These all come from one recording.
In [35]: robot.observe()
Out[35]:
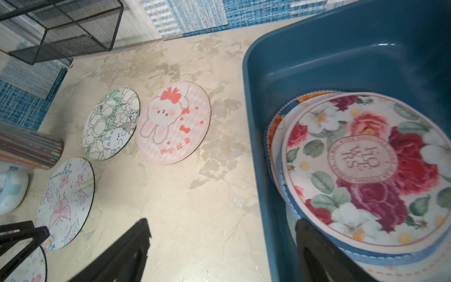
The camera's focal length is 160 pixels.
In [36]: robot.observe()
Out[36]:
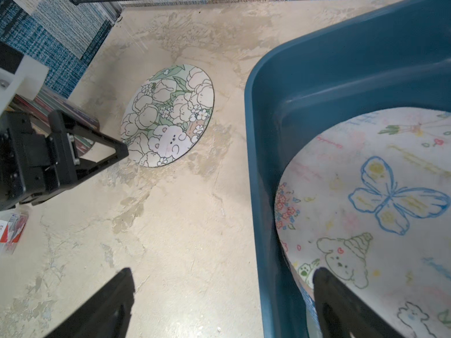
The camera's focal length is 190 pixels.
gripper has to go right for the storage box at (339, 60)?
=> yes
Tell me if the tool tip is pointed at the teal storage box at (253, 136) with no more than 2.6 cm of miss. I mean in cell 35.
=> no
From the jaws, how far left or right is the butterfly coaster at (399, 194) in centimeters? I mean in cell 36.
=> I'd say 14.1 cm right.
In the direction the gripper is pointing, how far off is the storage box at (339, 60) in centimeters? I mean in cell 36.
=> The storage box at (339, 60): 17.9 cm.
